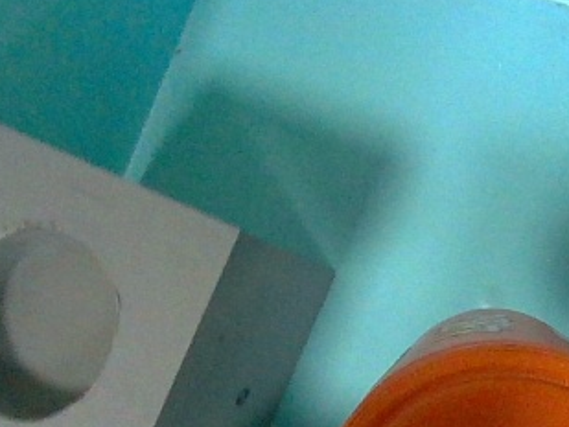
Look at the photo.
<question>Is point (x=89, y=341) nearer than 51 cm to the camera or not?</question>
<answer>yes</answer>
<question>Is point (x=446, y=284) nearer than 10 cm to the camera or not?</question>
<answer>no</answer>
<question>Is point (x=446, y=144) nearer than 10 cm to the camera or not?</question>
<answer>no</answer>
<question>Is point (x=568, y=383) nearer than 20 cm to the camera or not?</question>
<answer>yes</answer>
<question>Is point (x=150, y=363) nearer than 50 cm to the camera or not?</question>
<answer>yes</answer>
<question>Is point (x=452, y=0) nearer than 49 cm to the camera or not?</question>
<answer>yes</answer>
